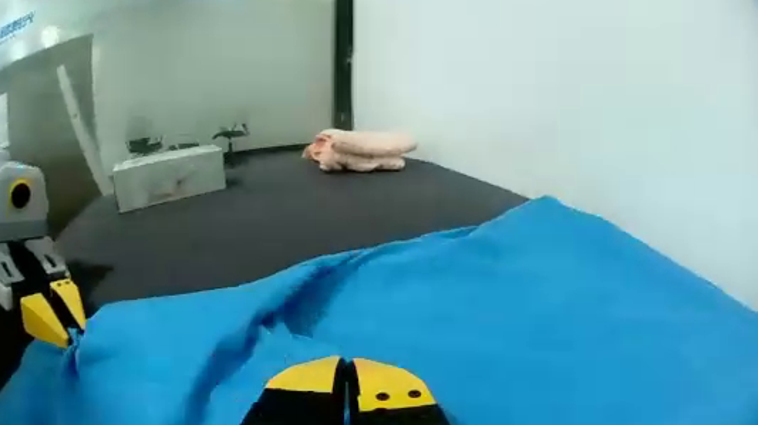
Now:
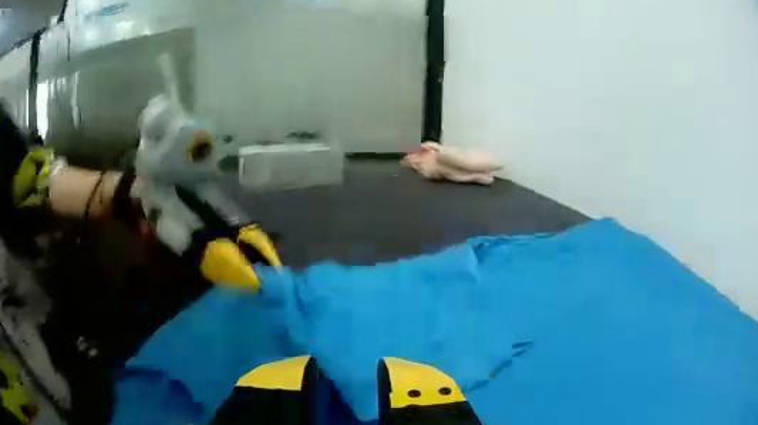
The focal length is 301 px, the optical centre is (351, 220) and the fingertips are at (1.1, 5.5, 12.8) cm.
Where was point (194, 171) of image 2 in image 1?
[15, 219]
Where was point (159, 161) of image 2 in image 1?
out of view
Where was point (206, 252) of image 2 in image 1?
[22, 308]
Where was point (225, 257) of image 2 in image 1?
[35, 313]
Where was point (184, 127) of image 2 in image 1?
[2, 172]
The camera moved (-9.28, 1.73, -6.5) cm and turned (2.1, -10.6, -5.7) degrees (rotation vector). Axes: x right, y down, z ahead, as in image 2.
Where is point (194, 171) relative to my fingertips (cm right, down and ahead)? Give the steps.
Match in image 1: (15, 219)
Lens distortion: too large to triangulate
Depth by eye ≈ 25.2 cm
Right of the camera ≈ -14.7 cm
Down from the camera ≈ -4.6 cm
From the fingertips = (right, down, depth) - fingertips = (-14.7, -4.6, 25.2) - (1.1, 5.5, 12.8) = (-15.8, -10.1, 12.4) cm
Between the fingers? no
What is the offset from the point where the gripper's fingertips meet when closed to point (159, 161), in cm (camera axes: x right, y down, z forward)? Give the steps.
Match in image 1: out of view, so can't triangulate
Depth by eye ≈ 22.2 cm
Right of the camera ≈ -16.7 cm
Down from the camera ≈ -5.2 cm
From the fingertips = (right, down, depth) - fingertips = (-16.7, -5.2, 22.2) - (1.1, 5.5, 12.8) = (-17.8, -10.7, 9.4) cm
Between the fingers? no
